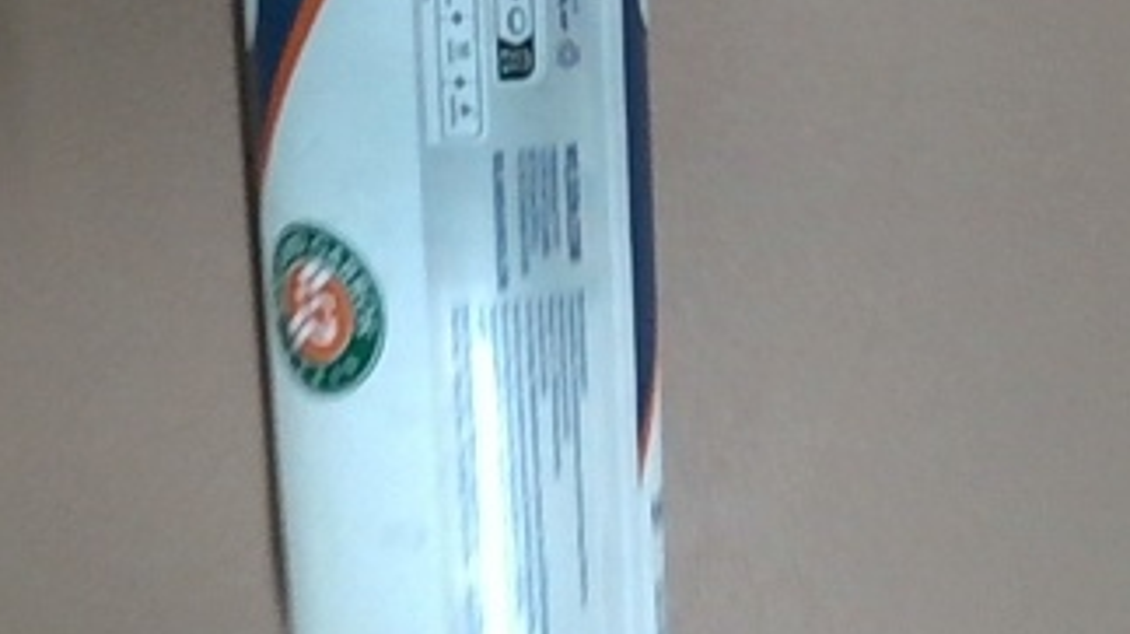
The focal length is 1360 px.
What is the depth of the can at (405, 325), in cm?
24.4
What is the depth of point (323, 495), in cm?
23.9
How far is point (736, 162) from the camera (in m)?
0.309
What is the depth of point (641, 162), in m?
0.244
